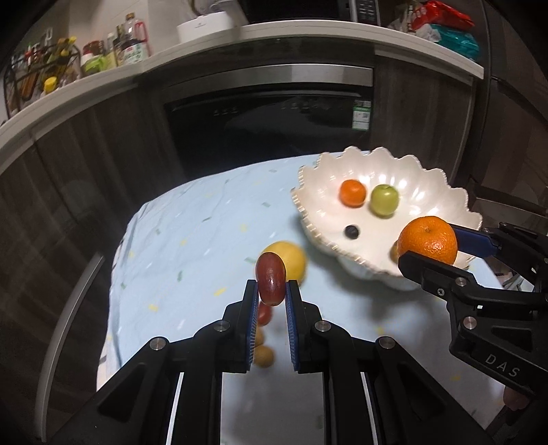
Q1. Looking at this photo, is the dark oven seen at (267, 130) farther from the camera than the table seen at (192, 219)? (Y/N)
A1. Y

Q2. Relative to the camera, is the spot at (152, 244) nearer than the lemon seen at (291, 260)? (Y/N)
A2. N

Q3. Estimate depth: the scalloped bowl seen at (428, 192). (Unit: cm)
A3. 28.8 cm

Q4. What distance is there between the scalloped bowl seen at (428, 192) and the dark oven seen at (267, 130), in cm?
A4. 42.5 cm

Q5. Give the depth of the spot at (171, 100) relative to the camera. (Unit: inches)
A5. 18.8 in

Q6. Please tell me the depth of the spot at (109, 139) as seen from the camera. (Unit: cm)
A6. 37.2 cm

